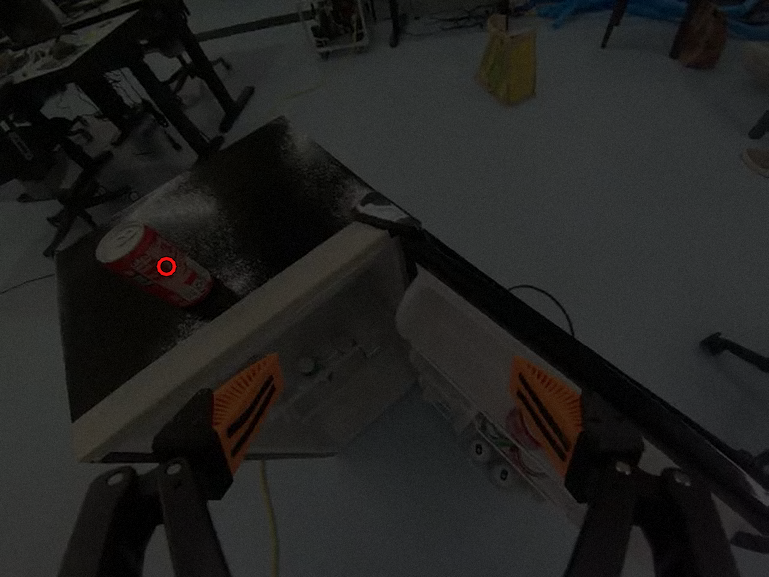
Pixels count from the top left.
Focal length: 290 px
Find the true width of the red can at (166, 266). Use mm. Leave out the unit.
60

